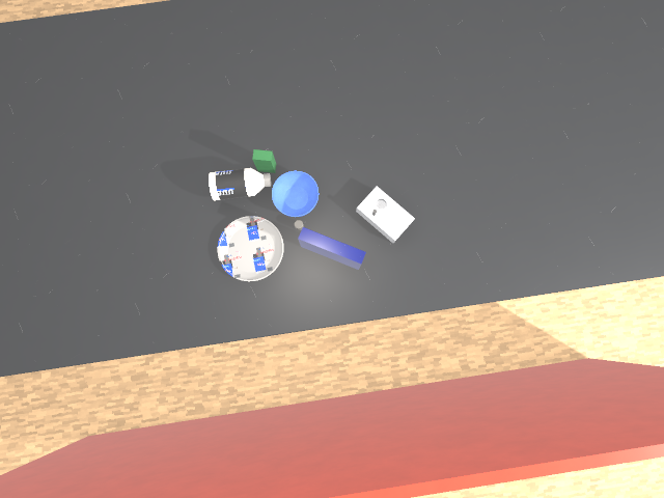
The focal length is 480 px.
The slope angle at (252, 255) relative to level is 0 deg.
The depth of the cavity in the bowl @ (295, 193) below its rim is 1.4 inches.
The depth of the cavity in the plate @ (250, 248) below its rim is 0.4 inches.
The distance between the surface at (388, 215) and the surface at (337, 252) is 6.4 inches.
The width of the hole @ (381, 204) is 0.9 inches.
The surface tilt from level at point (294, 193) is 1 deg.
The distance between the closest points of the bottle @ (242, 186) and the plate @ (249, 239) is 1.7 inches.
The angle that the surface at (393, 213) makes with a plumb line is 90 deg.
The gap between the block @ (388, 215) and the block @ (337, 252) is 2.9 inches.
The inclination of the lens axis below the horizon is 81 deg.
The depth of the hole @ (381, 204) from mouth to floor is 0.4 inches.
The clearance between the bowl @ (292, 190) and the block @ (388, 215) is 3.5 inches.
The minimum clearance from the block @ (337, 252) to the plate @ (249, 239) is 1.5 inches.
